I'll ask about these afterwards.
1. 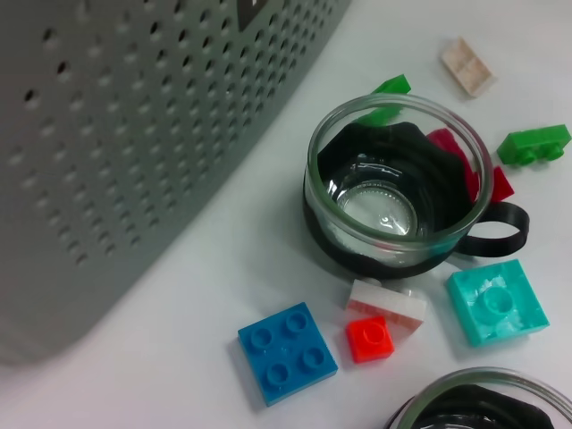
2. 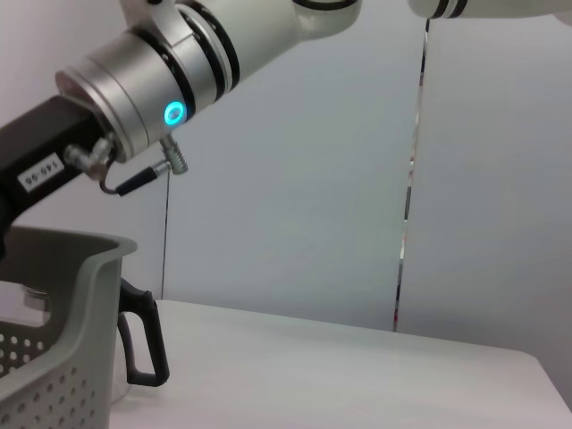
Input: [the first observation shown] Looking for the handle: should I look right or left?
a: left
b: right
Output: b
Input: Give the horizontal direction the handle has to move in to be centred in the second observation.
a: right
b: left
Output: a
